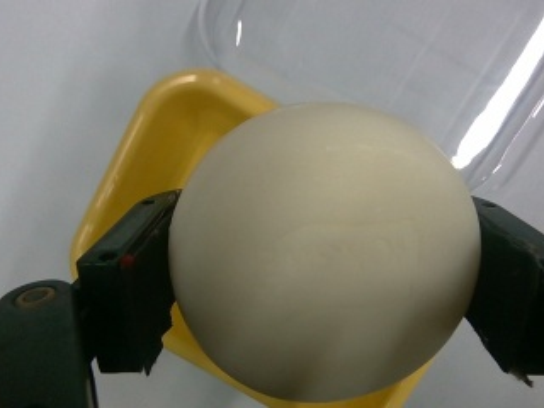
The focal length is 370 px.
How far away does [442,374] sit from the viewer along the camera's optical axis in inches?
6.43

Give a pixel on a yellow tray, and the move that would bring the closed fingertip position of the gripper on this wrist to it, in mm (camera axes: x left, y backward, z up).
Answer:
[165,145], offset (52, -27, 29)

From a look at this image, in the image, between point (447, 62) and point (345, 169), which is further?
point (447, 62)

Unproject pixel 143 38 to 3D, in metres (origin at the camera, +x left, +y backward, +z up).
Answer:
(0.054, -0.154, 0.069)

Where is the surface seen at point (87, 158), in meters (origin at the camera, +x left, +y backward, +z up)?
(0.082, -0.164, 0.020)

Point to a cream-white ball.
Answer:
[325,255]

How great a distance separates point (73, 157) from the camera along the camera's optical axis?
16.4 cm

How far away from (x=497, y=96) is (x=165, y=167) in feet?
0.445

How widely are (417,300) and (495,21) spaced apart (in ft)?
0.419

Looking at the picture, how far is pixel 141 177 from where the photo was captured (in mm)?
138

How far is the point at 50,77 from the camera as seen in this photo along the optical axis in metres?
0.160

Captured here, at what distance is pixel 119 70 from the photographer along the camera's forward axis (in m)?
0.157

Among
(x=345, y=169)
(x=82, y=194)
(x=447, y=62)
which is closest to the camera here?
(x=345, y=169)

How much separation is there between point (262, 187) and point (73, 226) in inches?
5.23

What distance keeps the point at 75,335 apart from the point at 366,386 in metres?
0.057

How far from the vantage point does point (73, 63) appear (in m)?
0.158

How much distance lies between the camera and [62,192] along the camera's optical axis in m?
0.167

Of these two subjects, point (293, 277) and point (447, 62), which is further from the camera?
point (447, 62)

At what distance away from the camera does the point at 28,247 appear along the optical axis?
172 millimetres
